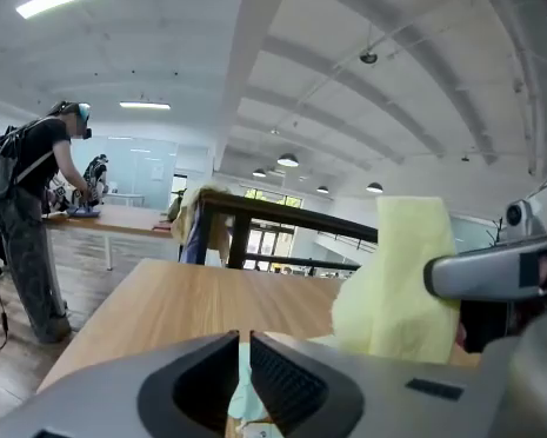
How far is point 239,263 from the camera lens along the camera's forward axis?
27.98 inches

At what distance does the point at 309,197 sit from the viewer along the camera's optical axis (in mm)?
6793

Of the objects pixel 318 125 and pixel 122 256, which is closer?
pixel 122 256

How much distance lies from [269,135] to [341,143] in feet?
7.014

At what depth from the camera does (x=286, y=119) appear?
441.6 centimetres

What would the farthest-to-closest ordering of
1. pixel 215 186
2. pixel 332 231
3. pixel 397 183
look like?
pixel 397 183 → pixel 332 231 → pixel 215 186

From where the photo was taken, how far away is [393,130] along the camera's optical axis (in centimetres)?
388.8

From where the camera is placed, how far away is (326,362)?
0.061 m

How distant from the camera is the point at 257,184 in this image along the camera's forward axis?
6.508 meters

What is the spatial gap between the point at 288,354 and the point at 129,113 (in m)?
5.668

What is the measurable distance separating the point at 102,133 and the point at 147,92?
5.826 feet

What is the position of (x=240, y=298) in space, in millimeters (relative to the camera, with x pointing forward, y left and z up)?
(410, 79, -200)

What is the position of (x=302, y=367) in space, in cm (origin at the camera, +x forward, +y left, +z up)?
(5.7, -1.4, -5.9)

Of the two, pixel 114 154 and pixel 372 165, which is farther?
pixel 372 165

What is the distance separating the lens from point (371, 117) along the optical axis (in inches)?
146.48

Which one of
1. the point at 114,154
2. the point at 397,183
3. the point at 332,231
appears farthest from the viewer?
the point at 397,183

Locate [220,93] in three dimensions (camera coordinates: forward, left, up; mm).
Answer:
(3653, 1129, 2984)

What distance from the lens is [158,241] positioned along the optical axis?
83.9cm

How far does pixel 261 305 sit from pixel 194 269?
0.253 metres

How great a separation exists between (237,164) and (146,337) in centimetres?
637.8

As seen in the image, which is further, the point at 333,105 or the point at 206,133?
the point at 206,133

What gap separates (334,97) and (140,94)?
175.03 inches

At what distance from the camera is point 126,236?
0.765m
